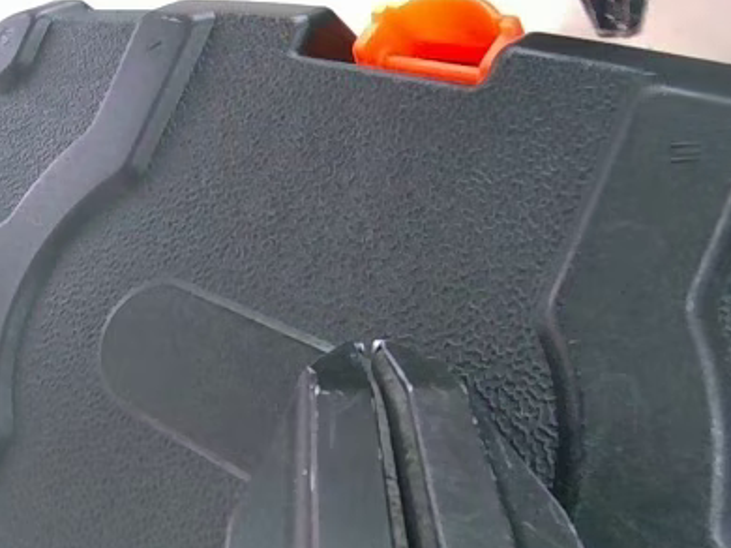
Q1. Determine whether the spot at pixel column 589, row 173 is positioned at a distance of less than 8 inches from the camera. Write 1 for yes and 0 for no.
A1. 1

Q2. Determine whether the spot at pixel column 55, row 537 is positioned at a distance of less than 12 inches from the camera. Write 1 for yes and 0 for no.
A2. 1

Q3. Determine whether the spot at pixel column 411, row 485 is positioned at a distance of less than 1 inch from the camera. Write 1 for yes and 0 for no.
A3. 0

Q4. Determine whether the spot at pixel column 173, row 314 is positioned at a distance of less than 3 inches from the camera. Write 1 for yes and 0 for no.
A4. 0

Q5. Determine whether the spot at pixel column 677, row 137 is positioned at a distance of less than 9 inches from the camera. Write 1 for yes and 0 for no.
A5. 1

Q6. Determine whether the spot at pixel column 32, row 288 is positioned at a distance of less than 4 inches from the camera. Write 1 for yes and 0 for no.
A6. 0

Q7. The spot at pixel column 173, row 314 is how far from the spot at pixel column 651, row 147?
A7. 3.5 inches

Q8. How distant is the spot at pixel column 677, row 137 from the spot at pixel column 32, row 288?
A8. 5.3 inches

